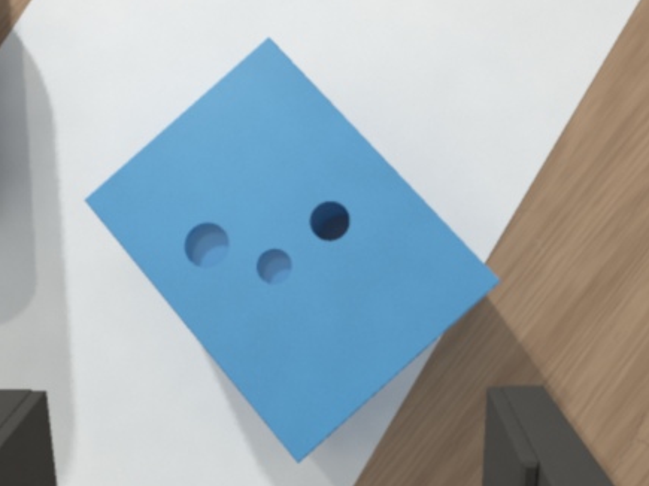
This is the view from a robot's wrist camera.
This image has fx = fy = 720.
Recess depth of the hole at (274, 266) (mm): 3 mm
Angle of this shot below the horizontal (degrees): 79°
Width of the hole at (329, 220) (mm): 12 mm
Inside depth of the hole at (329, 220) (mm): 23 mm
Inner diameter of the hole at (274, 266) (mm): 10 mm
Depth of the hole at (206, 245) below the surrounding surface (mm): 4 mm
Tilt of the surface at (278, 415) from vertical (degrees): 90°
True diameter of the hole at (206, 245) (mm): 13 mm
